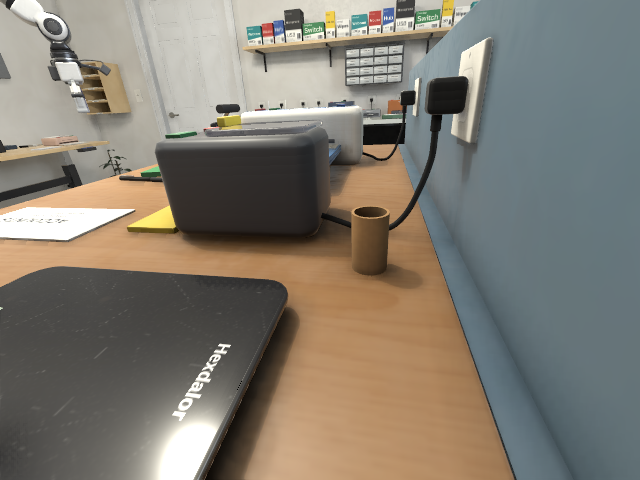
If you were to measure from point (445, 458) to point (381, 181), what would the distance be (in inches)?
17.46

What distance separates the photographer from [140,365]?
0.471ft

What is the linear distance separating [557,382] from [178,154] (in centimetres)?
32.1

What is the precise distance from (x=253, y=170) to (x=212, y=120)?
10.422ft

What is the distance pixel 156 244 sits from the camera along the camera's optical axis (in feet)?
1.041

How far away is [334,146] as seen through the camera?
2.151 ft

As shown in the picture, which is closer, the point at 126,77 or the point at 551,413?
the point at 551,413

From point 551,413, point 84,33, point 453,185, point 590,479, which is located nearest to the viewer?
point 590,479

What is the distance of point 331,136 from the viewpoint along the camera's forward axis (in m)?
0.620

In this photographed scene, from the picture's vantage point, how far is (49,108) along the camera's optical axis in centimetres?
275.7

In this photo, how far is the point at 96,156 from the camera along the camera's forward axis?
3.231m

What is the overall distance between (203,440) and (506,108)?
230 millimetres

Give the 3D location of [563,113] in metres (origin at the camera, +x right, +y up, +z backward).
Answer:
(0.101, 0.053, -0.121)

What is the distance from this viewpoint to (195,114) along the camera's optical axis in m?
3.041

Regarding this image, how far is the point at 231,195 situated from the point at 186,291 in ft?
0.404

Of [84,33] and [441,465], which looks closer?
[441,465]

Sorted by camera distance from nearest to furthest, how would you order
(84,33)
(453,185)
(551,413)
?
(551,413) < (453,185) < (84,33)

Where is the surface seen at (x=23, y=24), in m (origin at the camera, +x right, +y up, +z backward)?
(-2.574, 1.871, -2.535)

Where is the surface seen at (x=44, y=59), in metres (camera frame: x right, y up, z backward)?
(-2.549, 1.670, -2.702)

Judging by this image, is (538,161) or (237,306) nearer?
(538,161)

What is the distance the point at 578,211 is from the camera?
4.33 inches

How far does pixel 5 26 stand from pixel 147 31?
1.049 m

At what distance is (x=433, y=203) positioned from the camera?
1.290ft
